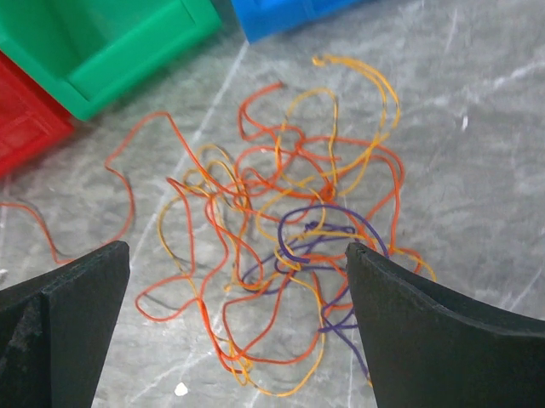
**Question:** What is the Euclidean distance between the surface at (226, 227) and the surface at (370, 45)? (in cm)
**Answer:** 15.8 centimeters

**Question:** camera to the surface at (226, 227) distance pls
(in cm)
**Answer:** 26.1 centimeters

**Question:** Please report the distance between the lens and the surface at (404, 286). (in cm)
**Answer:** 9.6 centimeters

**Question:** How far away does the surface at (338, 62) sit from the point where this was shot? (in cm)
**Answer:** 25.3 centimeters

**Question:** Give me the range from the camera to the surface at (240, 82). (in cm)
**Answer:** 26.3 centimeters

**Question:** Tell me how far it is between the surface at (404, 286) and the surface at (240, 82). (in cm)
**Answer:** 20.7 centimeters

